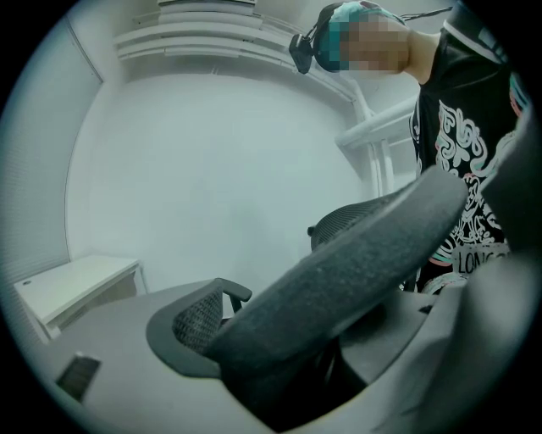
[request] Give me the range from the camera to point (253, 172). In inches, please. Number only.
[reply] 40.0
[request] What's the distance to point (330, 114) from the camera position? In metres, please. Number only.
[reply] 1.315
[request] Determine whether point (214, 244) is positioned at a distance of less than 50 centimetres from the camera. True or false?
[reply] false
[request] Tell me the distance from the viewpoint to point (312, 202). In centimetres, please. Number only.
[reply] 123.3
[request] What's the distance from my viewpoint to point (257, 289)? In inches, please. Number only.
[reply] 42.1
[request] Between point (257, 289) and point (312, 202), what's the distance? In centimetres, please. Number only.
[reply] 97.7
